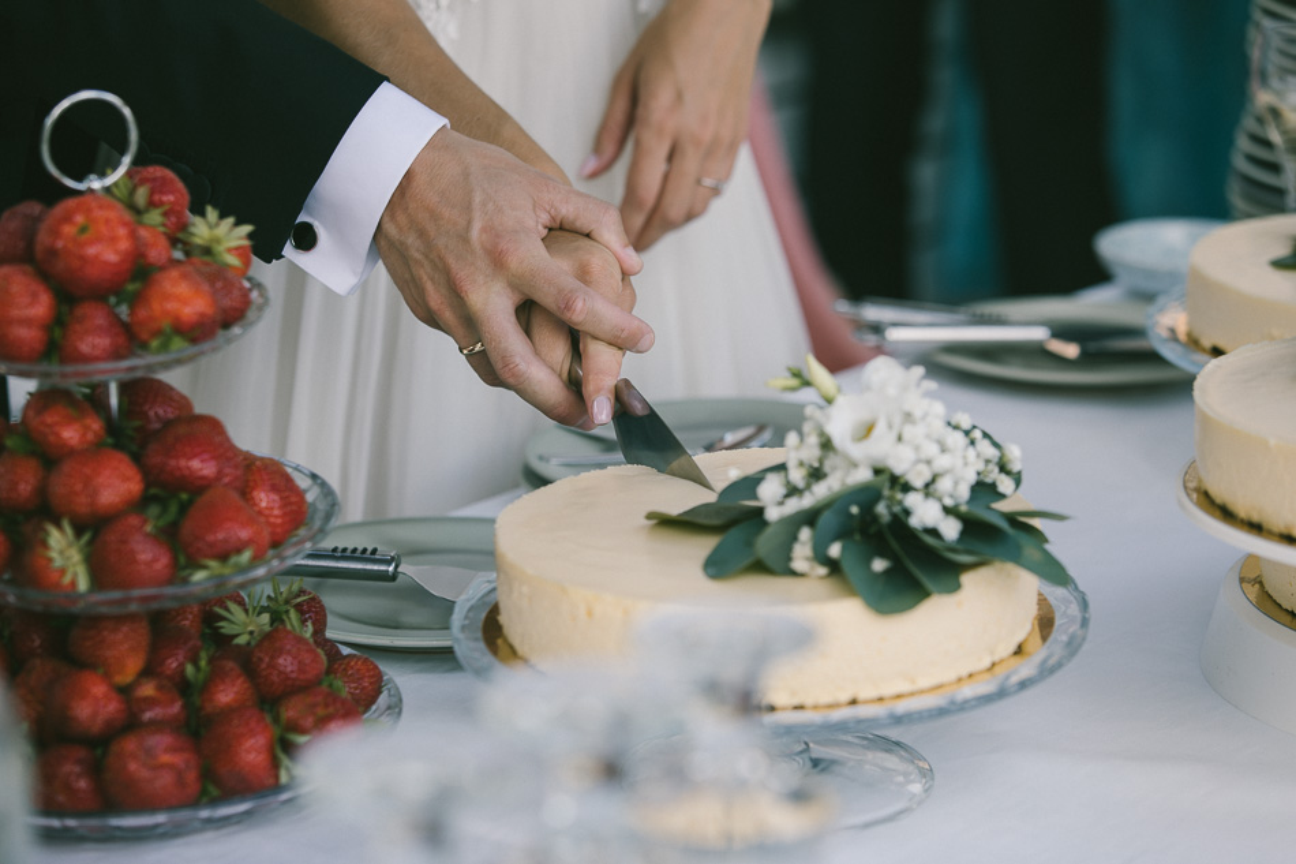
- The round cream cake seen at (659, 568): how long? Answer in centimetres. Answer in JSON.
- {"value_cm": 23.8}
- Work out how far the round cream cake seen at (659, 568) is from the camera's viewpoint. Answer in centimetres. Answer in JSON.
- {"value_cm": 93.7}
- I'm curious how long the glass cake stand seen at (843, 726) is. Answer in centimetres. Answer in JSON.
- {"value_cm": 27.7}
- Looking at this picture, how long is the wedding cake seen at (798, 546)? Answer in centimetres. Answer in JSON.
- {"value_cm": 24.1}
